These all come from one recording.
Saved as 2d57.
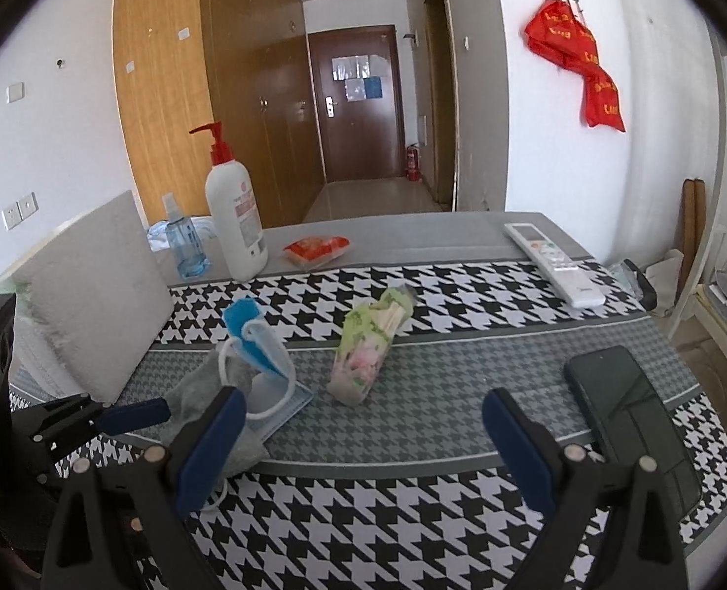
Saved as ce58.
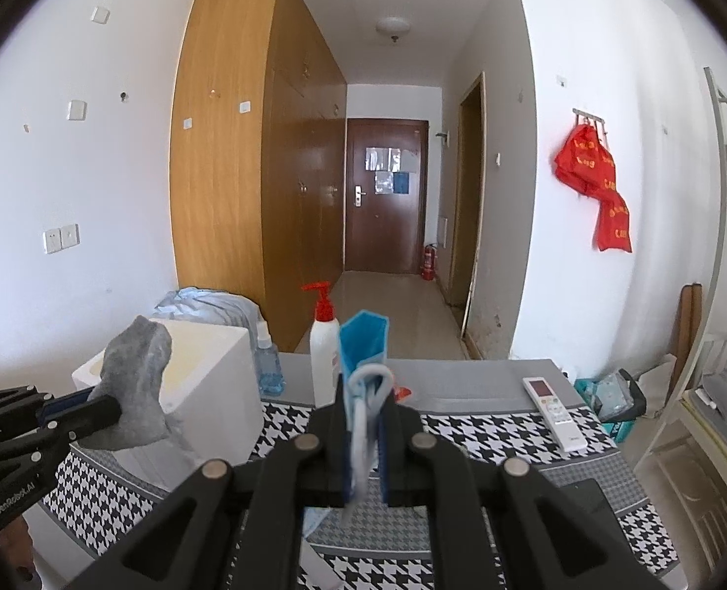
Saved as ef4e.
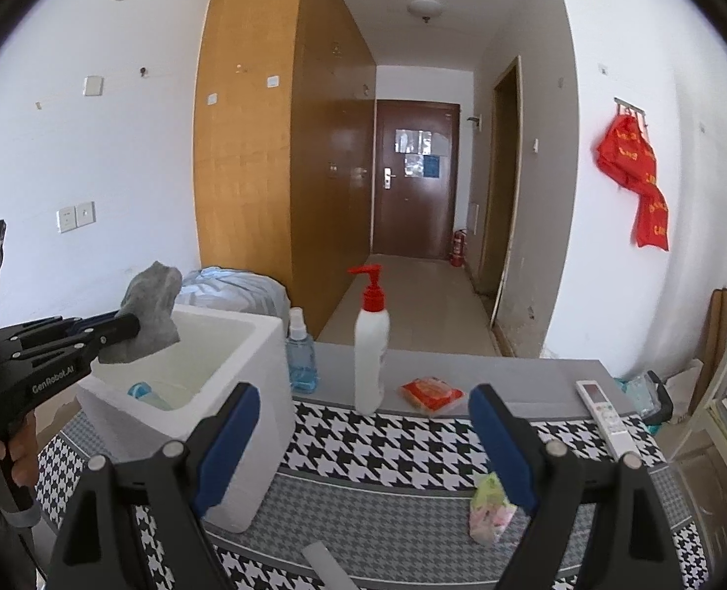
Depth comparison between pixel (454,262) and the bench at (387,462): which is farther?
pixel (454,262)
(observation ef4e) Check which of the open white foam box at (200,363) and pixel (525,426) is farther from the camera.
open white foam box at (200,363)
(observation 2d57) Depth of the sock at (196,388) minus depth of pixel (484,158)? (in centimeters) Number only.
-117.4
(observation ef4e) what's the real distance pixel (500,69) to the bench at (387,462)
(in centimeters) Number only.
279.8
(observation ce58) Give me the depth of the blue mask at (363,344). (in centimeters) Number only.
10.3
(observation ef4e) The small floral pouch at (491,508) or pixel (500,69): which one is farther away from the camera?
pixel (500,69)
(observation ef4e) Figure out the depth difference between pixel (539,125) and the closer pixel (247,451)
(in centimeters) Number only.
105.8
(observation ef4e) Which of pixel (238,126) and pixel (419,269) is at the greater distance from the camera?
pixel (419,269)
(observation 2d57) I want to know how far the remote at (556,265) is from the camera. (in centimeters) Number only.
28.5
